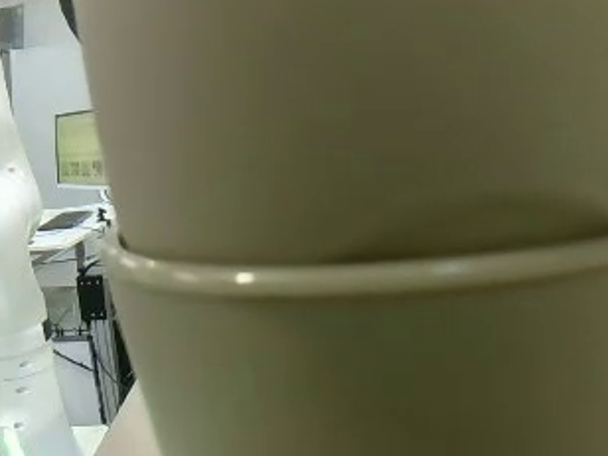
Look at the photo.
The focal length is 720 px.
- Estimate how far from the lens the point at (435, 409) is. Use a full sentence.
- The point at (435, 409) appears at a camera distance of 0.058 meters.
- depth from camera for the point at (222, 348)
Use a full sentence.
- From the lens, the point at (222, 348) is about 0.062 meters away.
- Tell which is farther away: the point at (204, 318) or the point at (2, 210). Use a full sentence.
- Of the point at (204, 318) and the point at (2, 210), the one sitting further away is the point at (2, 210).
- What's the depth of the point at (579, 443) in this frame? Use a full sentence.
- The distance between the camera and the point at (579, 443) comes out to 0.060 meters.
